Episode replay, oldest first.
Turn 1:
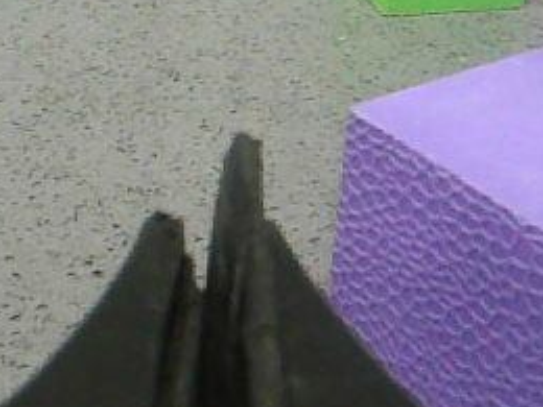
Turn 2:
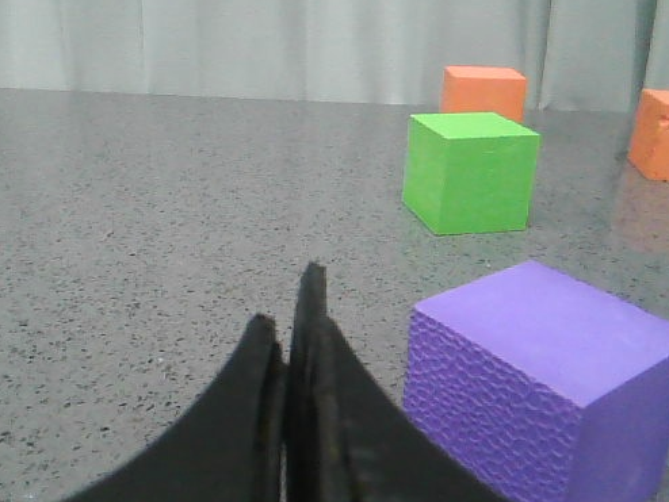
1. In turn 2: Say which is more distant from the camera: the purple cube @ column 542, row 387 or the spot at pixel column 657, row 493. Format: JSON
{"value": "spot at pixel column 657, row 493"}
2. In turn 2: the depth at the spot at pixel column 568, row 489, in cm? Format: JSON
{"value_cm": 18.1}
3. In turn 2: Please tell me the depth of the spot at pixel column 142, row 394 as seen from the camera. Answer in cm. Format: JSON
{"value_cm": 25.7}
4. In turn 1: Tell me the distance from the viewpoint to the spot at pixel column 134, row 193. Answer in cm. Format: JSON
{"value_cm": 28.3}
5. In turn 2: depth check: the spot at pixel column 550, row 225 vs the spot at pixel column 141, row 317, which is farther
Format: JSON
{"value": "spot at pixel column 550, row 225"}
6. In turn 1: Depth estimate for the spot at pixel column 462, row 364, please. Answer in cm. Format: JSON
{"value_cm": 20.0}
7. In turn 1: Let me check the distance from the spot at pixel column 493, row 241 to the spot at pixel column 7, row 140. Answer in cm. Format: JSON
{"value_cm": 16.8}
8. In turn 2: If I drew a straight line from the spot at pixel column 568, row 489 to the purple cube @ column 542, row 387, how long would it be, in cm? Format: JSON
{"value_cm": 2.8}
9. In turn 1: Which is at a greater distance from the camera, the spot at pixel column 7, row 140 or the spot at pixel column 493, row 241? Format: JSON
{"value": "spot at pixel column 7, row 140"}
